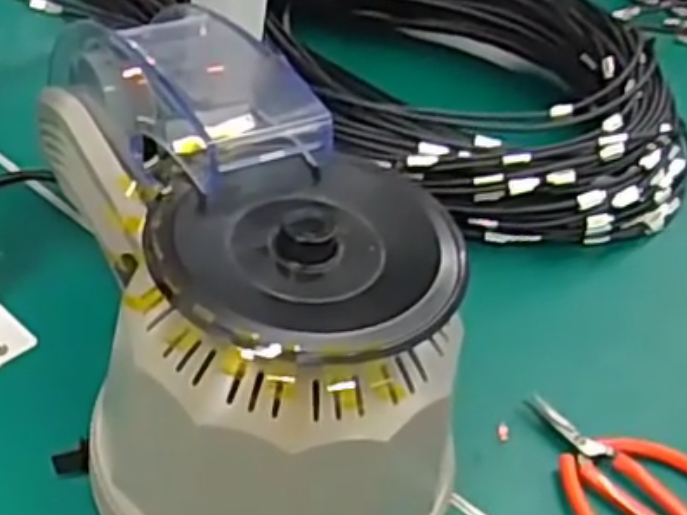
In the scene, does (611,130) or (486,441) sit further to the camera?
(611,130)

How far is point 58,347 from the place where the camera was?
0.496 meters

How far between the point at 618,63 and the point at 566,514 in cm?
33.8

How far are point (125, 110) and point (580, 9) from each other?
0.382 m

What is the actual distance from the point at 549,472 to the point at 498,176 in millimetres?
181

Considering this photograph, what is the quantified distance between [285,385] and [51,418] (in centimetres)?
16.8

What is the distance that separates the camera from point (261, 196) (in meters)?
0.391

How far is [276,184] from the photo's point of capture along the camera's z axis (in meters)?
0.398

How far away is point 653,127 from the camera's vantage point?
631 mm

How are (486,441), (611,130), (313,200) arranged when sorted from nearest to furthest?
(313,200) → (486,441) → (611,130)

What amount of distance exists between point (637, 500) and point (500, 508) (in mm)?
64

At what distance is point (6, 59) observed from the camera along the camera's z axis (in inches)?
27.72

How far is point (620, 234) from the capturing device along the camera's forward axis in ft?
2.105

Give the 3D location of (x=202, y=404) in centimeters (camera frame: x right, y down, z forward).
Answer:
(-5.1, 5.3, 35.1)

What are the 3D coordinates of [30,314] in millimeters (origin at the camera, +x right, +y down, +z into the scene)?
(-165, 30, 512)

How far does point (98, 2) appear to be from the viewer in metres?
0.767

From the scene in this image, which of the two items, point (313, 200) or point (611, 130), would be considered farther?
point (611, 130)

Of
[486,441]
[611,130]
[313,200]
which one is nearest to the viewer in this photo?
[313,200]

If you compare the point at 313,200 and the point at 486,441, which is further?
the point at 486,441

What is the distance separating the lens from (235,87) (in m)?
0.499

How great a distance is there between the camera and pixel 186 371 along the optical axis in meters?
0.354

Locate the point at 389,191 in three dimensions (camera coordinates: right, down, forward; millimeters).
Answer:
(17, -26, 402)

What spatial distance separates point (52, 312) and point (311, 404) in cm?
21.8
